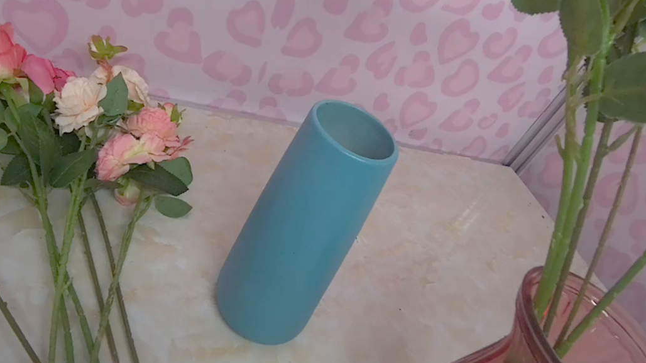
[request] What size is the tall blue vase near (315, 203) along its longest edge? Tell me briefly.
[reply] Measured along its longest side, the tall blue vase near (315, 203) is about 8.6 inches.
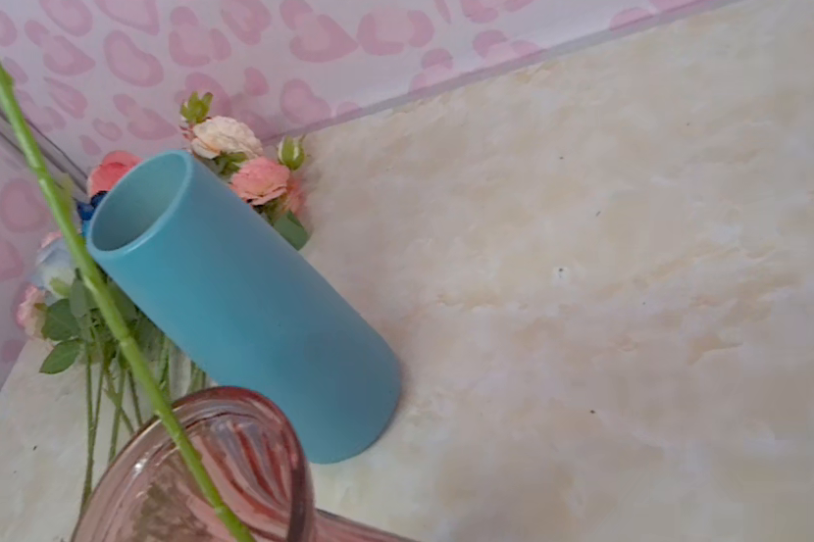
[request] What size is the blue vase near (240, 302) along its longest edge? Tell me briefly.
[reply] Measured along its longest side, the blue vase near (240, 302) is about 8.6 inches.
